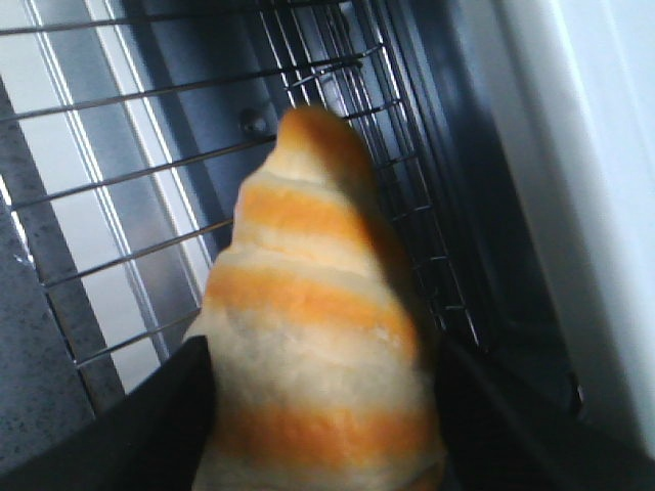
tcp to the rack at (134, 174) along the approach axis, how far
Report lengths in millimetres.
97 millimetres.

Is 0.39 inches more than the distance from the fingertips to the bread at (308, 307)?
Nope.

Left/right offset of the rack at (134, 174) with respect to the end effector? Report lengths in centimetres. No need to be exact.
8 centimetres to the left.

